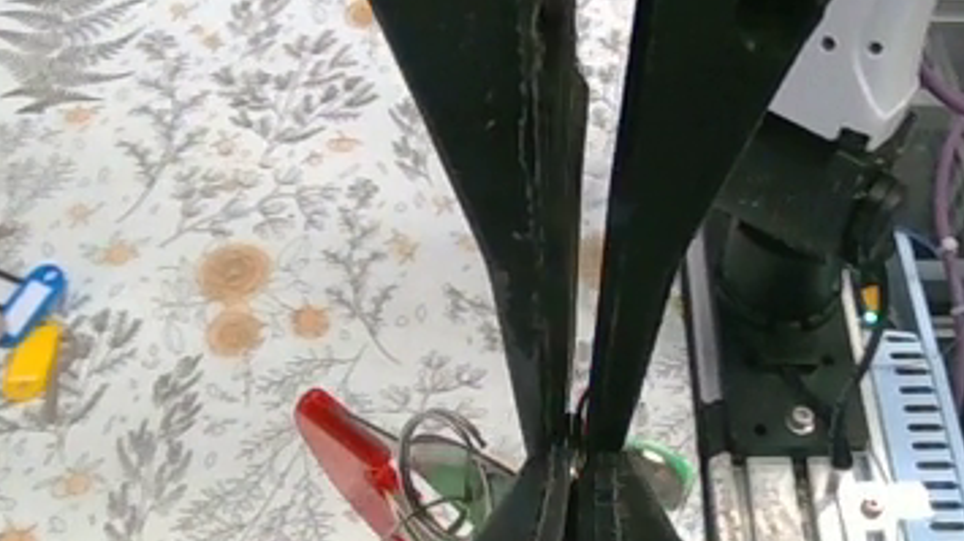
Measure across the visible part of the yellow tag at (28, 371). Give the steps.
Actual span: about 4.3 cm
Edge pixels: (19, 400), (45, 323)
Span in the image = sqrt((45 - 19)^2 + (400 - 323)^2) = 81 px
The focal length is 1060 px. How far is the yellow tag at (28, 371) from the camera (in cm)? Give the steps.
Distance from the camera = focal length * actual span / span in the image = 1060 * 4.3 / 81 = 56.3 cm
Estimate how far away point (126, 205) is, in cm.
59.5
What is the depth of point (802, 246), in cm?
46.8
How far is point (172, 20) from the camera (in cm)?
68.7
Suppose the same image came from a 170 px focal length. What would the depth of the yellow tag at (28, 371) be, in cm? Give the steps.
Distance from the camera = focal length * actual span / span in the image = 170 * 4.3 / 81 = 9.0 cm
